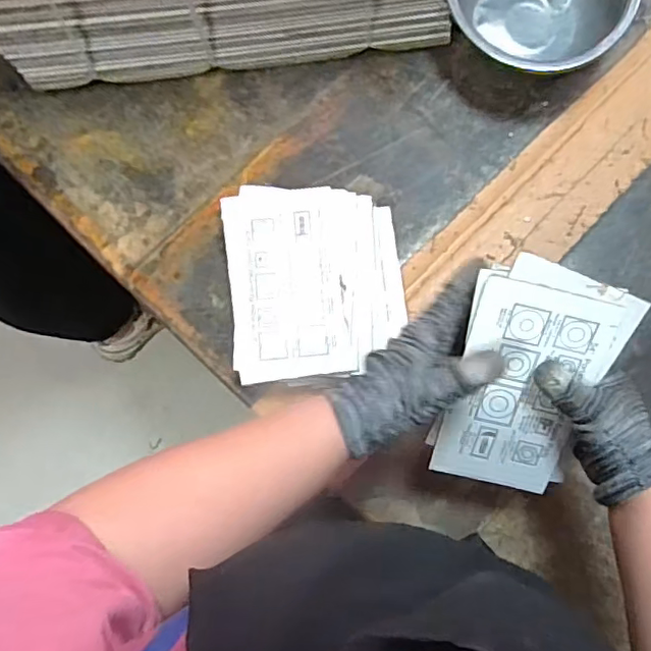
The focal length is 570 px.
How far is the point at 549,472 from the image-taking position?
405mm

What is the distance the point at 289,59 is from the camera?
23.91 inches

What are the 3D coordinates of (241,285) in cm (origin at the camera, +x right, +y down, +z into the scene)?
(-6.5, -3.1, 52.4)

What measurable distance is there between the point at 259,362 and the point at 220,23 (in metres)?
0.31

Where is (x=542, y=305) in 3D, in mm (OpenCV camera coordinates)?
(142, -13, 351)

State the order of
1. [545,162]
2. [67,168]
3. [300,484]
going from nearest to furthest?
[300,484]
[545,162]
[67,168]

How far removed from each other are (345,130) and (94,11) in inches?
8.92

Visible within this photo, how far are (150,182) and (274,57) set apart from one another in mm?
170

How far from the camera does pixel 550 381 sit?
0.36 m

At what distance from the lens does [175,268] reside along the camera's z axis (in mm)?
578

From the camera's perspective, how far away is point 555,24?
1.939ft

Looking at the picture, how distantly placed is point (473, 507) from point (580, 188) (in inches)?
13.09

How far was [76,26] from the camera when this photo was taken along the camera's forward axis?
0.57 m

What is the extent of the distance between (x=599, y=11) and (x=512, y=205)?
0.702 ft

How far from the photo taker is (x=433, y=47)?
0.59 meters

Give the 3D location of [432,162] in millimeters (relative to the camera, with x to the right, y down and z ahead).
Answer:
(111, -157, 569)

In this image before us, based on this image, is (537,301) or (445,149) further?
(445,149)

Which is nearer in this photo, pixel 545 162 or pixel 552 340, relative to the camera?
pixel 552 340

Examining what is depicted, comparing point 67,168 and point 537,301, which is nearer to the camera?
point 537,301

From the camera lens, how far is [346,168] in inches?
22.63

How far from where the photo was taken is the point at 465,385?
1.100 ft

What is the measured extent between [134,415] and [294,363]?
0.96 meters

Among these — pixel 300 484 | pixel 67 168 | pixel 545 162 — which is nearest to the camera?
pixel 300 484
